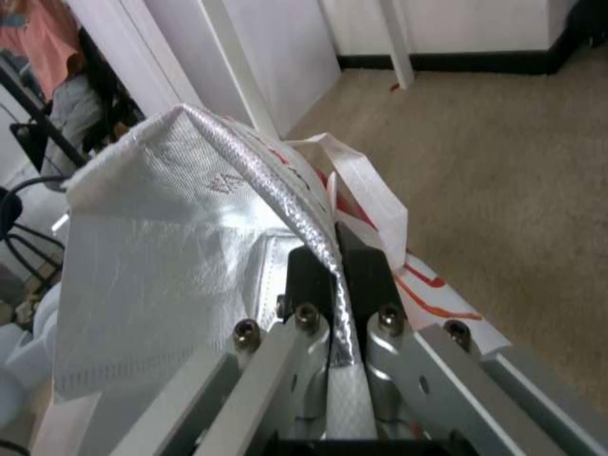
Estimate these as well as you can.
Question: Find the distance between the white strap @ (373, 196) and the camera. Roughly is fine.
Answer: 8 in

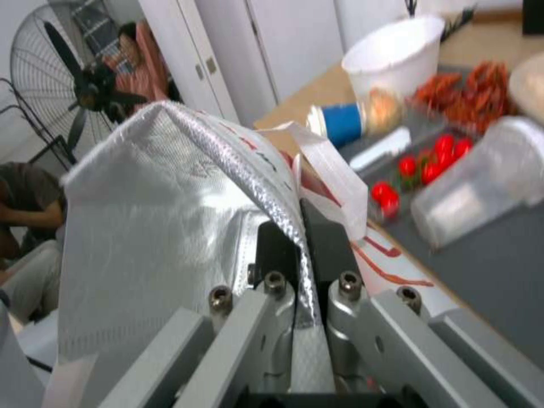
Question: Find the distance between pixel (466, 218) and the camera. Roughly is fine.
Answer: 13 in

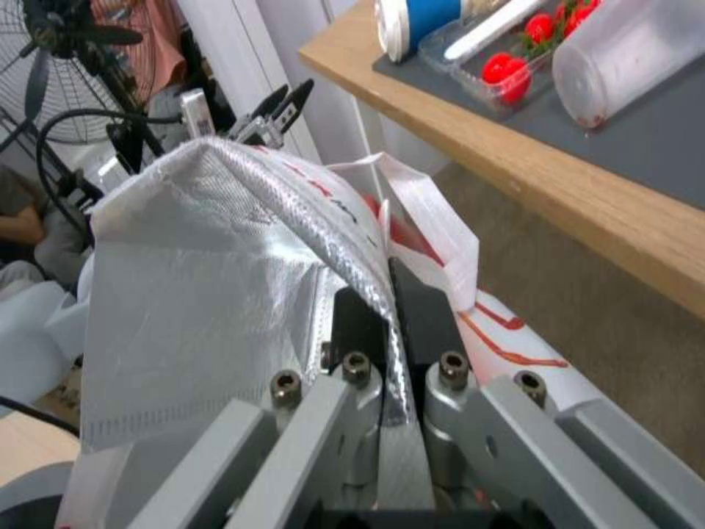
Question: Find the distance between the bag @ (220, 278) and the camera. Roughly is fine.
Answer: 7 in

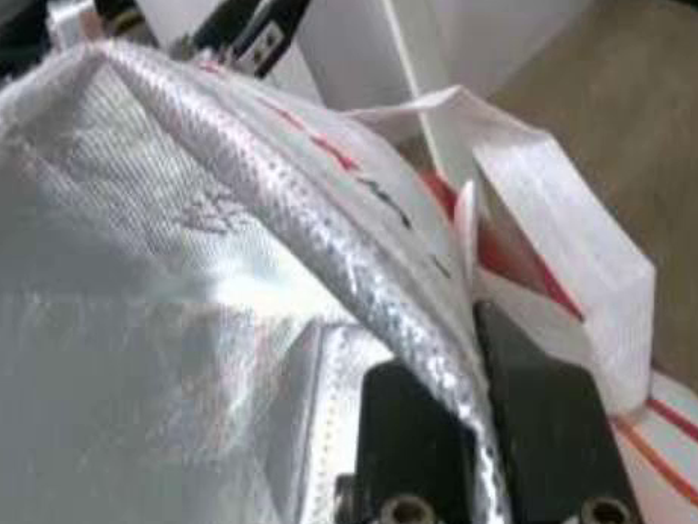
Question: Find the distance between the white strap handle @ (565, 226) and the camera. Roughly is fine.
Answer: 8 in

